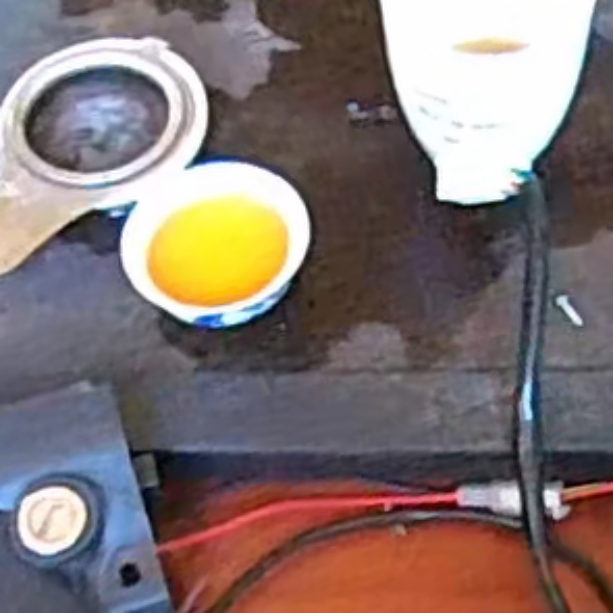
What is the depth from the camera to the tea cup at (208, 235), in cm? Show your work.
Edge pixels: (118, 244), (311, 244)
Real size across the line of sight ≈ 7.1 cm
Size in pixels = 311 - 118 = 193 px
Focal length ≈ 1320 px
Depth = focal length · real size / size in pixels = 1320 · 7.1 / 193 = 48.6 cm
